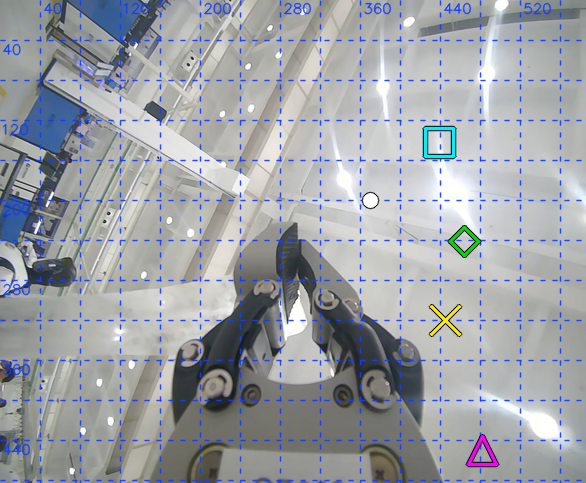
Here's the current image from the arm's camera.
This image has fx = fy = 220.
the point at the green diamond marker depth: 561 centimeters
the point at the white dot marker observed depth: 714 centimeters
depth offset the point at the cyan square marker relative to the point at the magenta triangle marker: 182 centimeters
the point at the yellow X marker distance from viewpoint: 553 centimeters
